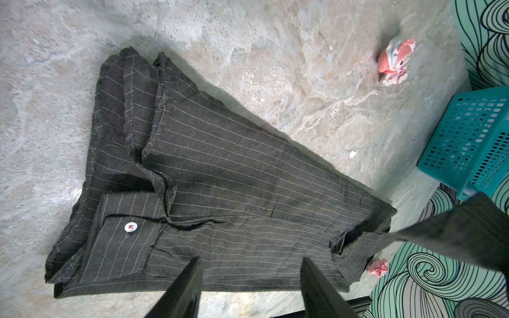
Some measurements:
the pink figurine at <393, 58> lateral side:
right
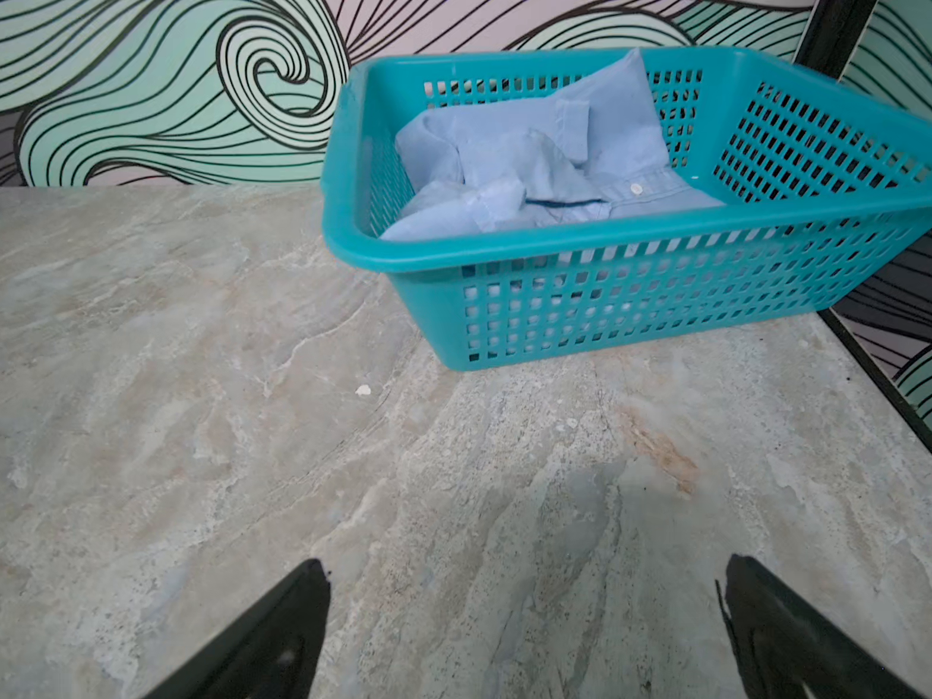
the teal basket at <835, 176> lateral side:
right
